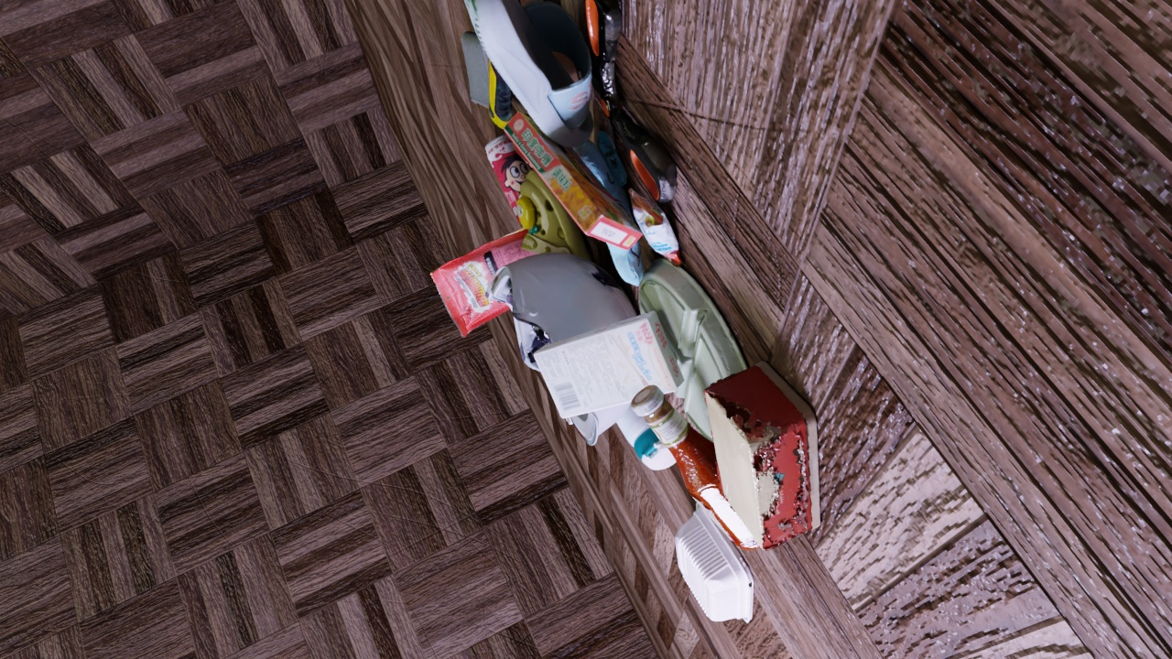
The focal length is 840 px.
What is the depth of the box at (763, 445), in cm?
75.5
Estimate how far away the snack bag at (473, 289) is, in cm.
128.6
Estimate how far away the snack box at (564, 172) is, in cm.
81.6
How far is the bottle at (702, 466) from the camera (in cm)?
85.8
